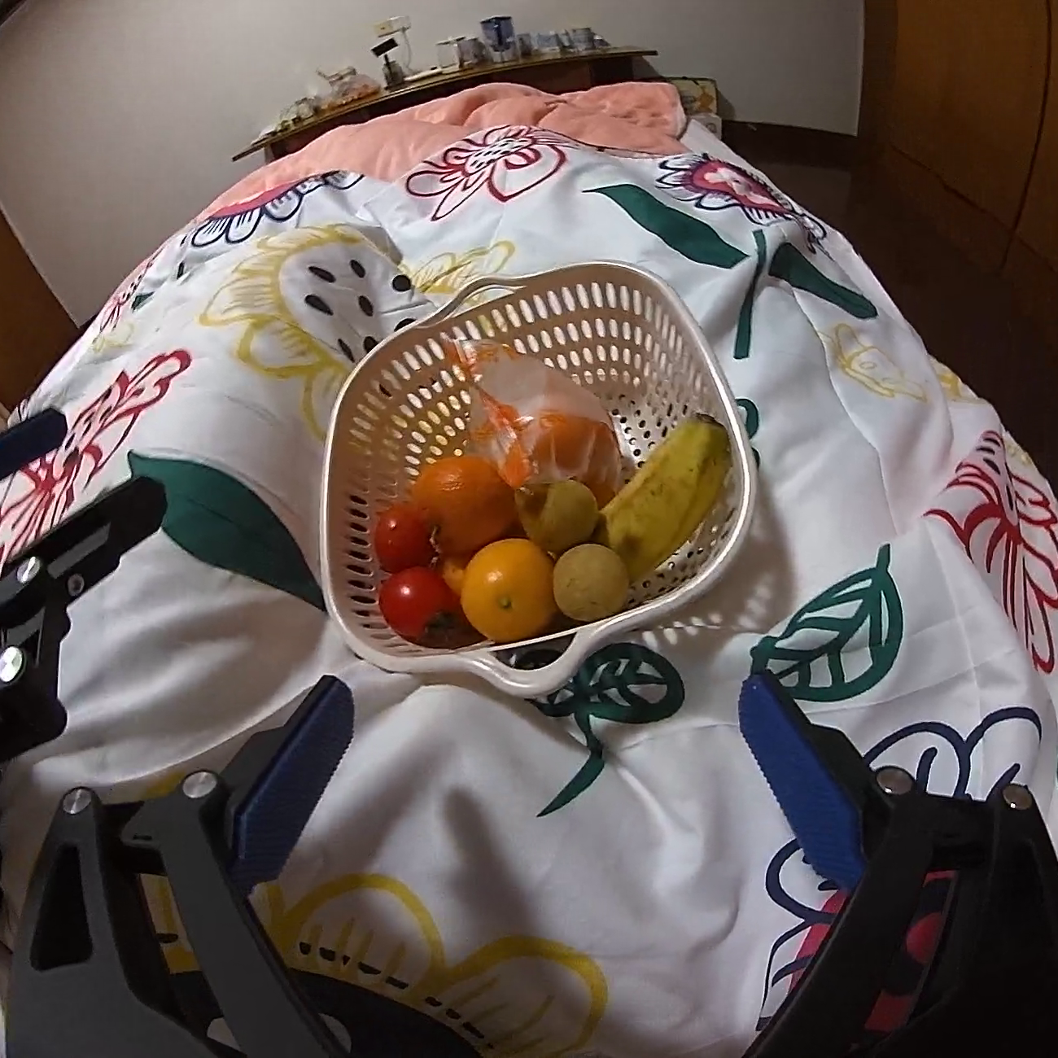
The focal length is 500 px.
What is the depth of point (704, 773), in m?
0.156
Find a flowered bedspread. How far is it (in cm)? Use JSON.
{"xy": [543, 887], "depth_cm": 12.4}
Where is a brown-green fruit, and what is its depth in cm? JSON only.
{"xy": [561, 512], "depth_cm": 17.6}
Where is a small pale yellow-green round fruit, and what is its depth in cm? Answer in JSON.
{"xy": [592, 582], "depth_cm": 16.5}
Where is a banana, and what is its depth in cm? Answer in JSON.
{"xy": [661, 509], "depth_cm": 16.6}
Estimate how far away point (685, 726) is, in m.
0.165
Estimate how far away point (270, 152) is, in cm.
179.9
